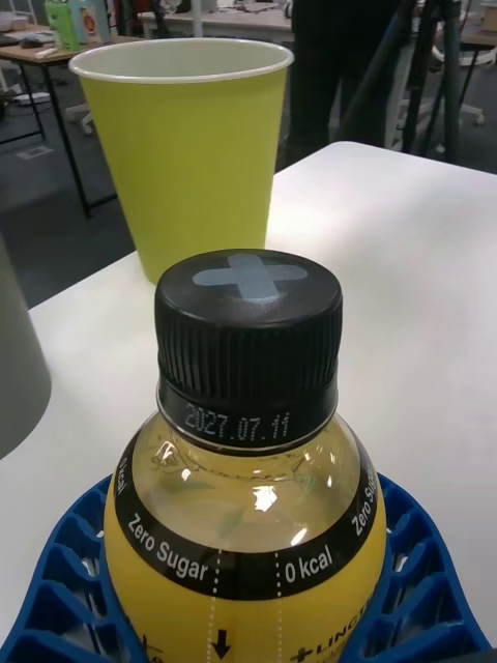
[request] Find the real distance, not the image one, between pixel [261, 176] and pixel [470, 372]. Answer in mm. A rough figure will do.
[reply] 283mm
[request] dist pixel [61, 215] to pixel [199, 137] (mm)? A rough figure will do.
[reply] 2385mm
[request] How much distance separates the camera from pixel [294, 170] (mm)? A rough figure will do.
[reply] 757mm
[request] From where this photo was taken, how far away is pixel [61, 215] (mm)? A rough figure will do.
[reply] 2415mm
